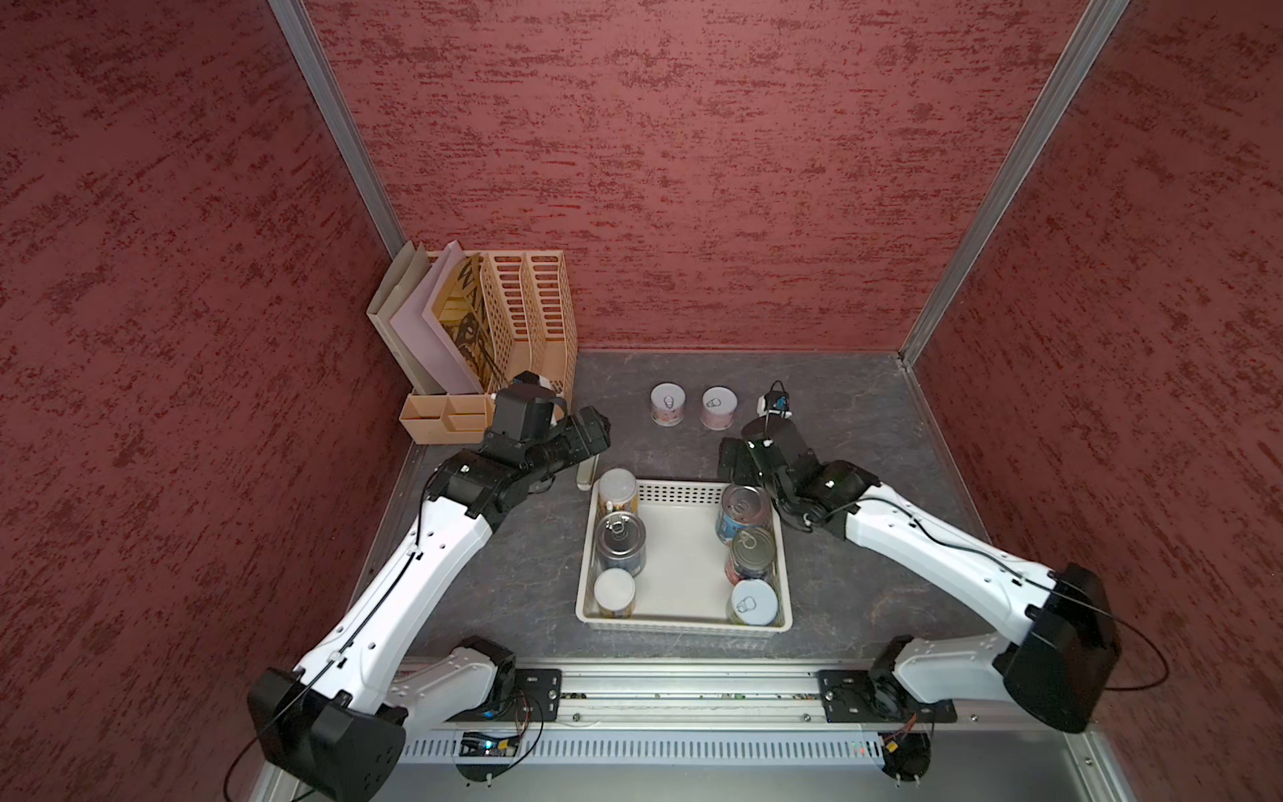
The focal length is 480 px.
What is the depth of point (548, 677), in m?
0.764
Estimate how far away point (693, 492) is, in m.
0.920
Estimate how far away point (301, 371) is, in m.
0.765
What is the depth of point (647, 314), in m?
1.180
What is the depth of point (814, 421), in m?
1.107
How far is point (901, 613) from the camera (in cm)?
84.2
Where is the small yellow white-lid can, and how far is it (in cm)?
(614, 590), 78.9 cm
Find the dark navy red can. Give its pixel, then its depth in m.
(753, 555), 0.801 m
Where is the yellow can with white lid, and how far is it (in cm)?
(617, 487), 83.2 cm
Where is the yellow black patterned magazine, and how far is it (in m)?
(463, 307), 1.015 m
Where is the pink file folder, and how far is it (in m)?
(411, 323), 0.895 m
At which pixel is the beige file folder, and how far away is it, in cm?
(418, 379), 99.1 cm
